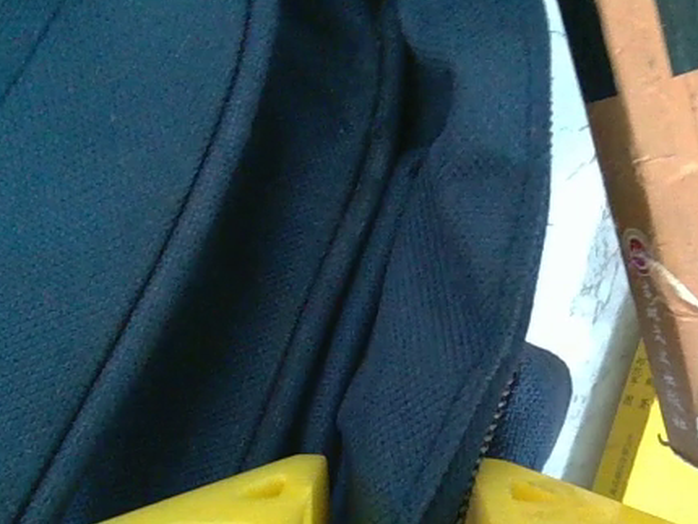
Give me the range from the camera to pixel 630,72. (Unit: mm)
about 89 mm
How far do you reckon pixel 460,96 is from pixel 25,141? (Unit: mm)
about 61 mm
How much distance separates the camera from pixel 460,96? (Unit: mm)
about 98 mm
